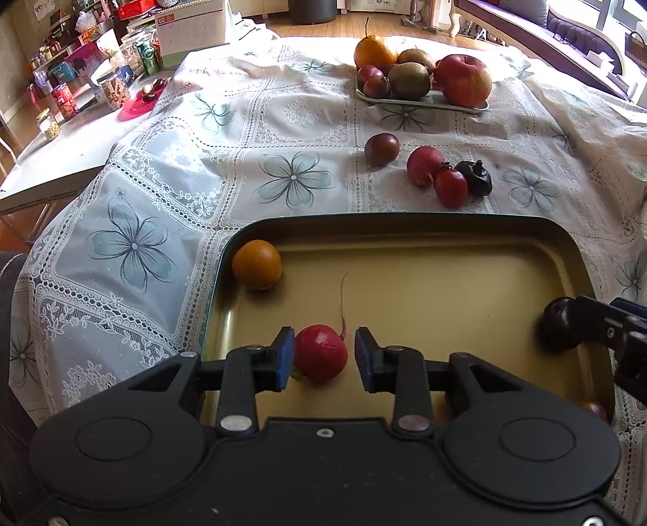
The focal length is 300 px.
Say the depth of the spot at (304, 21). Report lengths in metres. Number only.
=> 1.762
0.3 m: is the spot at (75, 299) farther than that from the camera? Answer yes or no.
=> no
Camera distance of the spot at (86, 139) in metres? Number only.
=> 0.610
At what distance from the camera does the spot at (350, 141) appear in metres? Number only.
=> 0.337
how far is it the spot at (86, 139) to the spot at (304, 21)
Report lengths in metres. Number only.
=> 1.962
How much is the distance from the spot at (461, 151) to the spot at (350, 141) in metres? Number only.
=> 0.133
what depth is the spot at (457, 181) at
Report lengths in metres. Number only.
=> 0.252
Estimate the distance between the camera and the spot at (428, 39). Report lengths in metres. Number only.
=> 1.621
